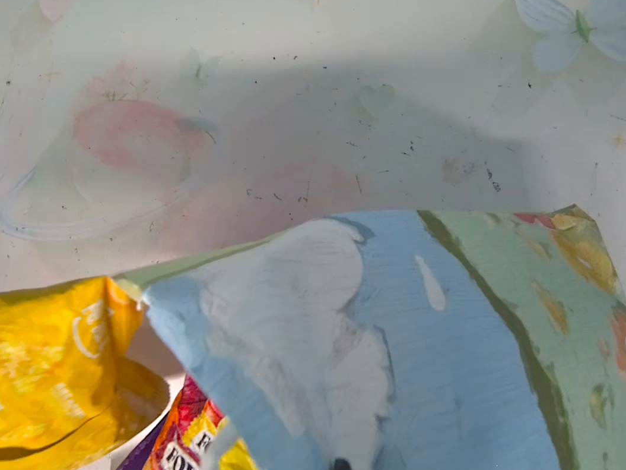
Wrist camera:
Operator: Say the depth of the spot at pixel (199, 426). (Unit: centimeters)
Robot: 14.5 cm
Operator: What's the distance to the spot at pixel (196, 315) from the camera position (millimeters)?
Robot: 94 mm
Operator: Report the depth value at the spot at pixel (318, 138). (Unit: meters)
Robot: 0.398 m
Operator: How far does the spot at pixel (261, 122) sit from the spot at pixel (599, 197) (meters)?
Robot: 0.312 m
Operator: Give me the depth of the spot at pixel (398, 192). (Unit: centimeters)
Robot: 36.9 cm
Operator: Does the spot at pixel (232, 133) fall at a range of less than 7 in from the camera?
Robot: Nope
